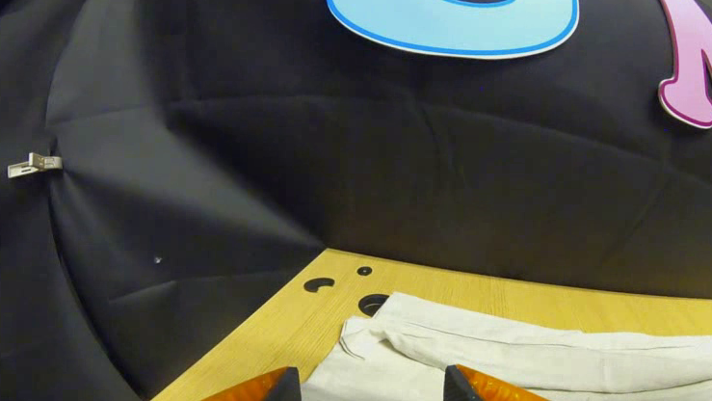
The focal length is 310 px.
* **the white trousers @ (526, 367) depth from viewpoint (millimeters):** 231
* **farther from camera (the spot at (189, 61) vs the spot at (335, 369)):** spot at (189, 61)
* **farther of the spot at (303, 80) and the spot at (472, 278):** spot at (472, 278)
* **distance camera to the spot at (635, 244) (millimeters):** 297
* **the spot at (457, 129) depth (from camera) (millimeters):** 330
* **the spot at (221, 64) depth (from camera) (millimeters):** 375
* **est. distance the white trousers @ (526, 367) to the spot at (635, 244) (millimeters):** 265
